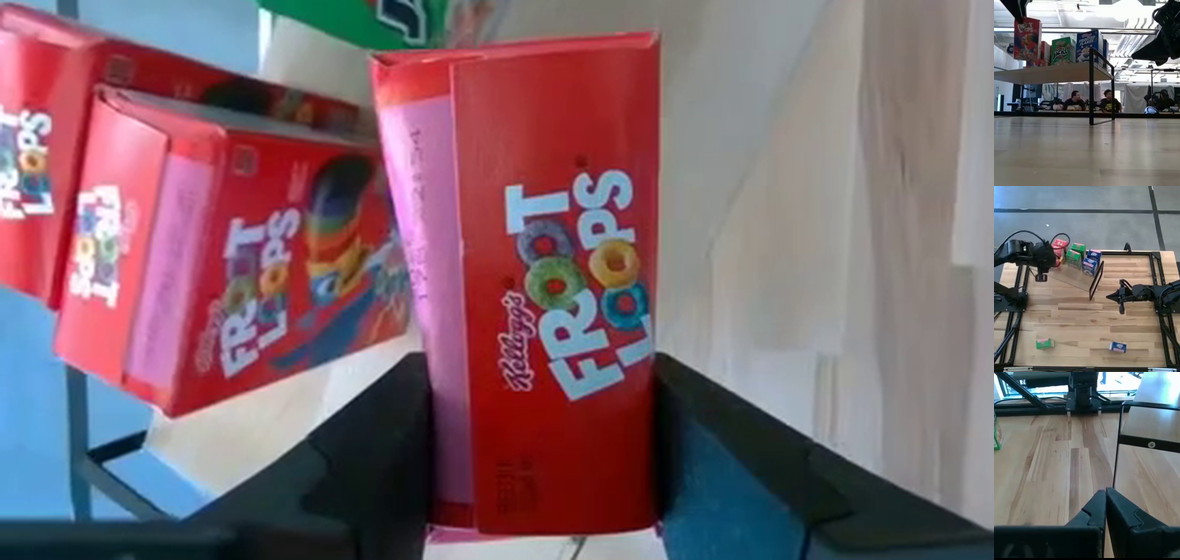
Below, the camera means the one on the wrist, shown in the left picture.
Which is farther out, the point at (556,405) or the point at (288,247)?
The point at (288,247), by depth.

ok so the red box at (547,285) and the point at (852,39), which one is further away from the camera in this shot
That's the point at (852,39).

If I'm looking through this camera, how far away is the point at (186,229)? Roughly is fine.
It's roughly 16 centimetres from the lens.

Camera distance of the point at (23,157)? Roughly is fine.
Roughly 17 centimetres from the viewpoint.

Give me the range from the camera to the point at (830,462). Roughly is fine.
Looks like 7 centimetres.

